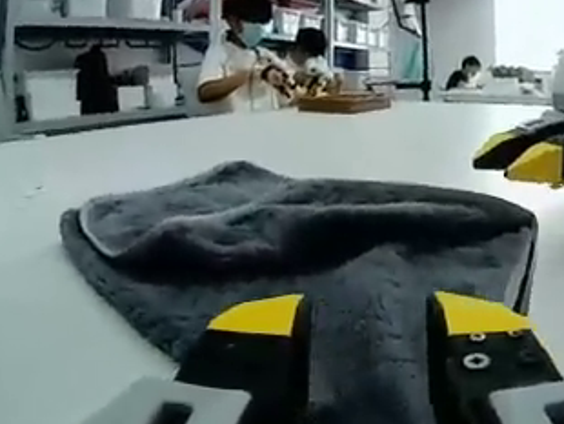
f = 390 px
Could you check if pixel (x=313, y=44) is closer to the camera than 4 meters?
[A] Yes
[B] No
A
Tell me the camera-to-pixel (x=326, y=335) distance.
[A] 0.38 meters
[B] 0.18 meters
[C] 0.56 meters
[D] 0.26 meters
B
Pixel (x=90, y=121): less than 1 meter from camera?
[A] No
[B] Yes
A
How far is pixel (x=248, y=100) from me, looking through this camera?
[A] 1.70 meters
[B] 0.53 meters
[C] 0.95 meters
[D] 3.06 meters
A
